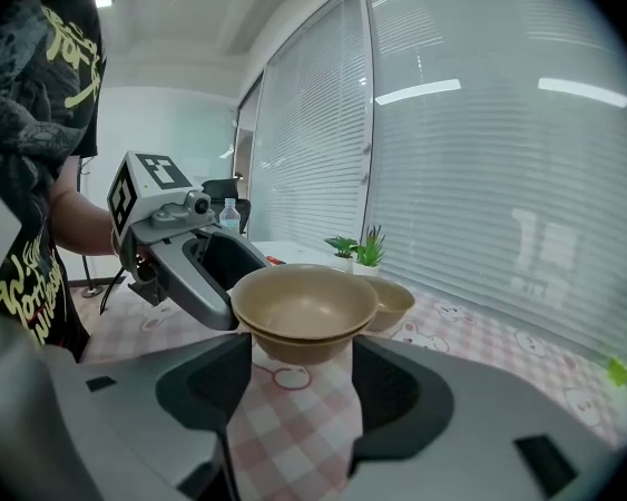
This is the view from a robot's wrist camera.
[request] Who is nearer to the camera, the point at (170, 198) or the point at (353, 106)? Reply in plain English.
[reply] The point at (170, 198).
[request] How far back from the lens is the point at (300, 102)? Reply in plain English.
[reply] About 73.9 cm.
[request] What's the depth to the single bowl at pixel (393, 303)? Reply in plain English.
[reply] I'd estimate 26.0 cm.
